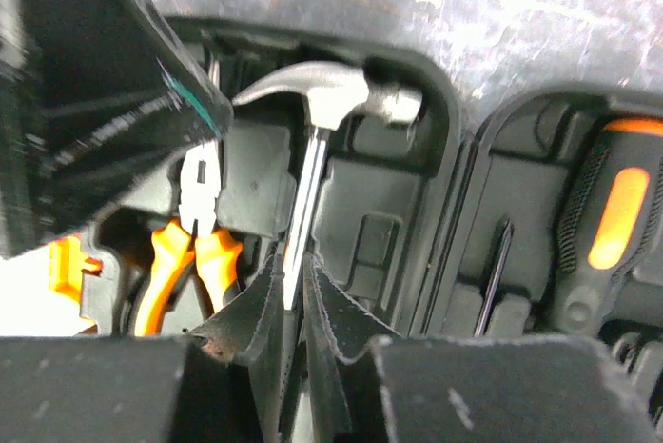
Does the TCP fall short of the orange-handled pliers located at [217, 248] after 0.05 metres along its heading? no
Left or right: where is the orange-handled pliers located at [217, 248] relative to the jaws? left
